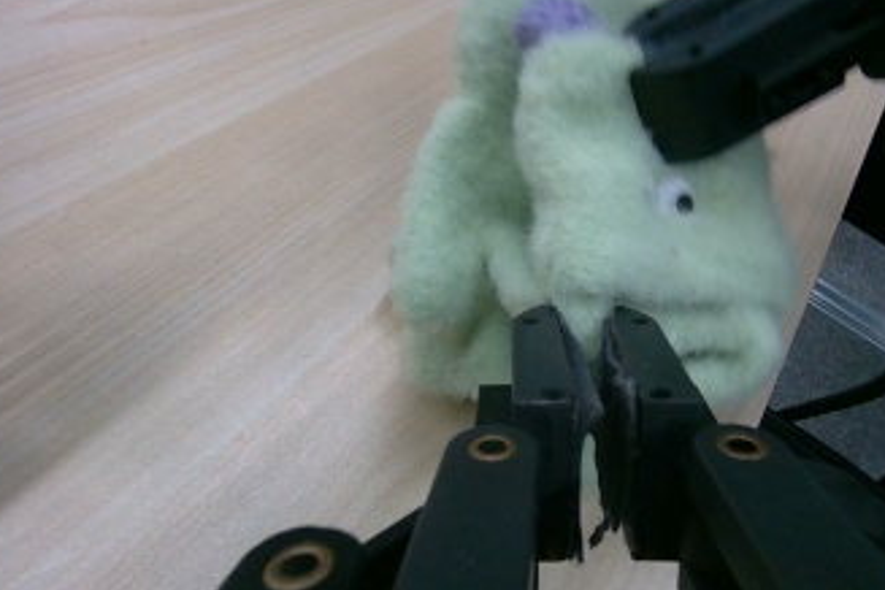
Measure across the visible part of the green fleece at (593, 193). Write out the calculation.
Actual size ≈ 8.4 cm
Endpoints: (407, 186), (772, 200)
Apparent size = √((772 - 407)² + (200 - 186)²) = 365 px
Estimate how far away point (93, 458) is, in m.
0.12
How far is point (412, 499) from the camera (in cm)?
13.9
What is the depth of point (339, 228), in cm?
17.6
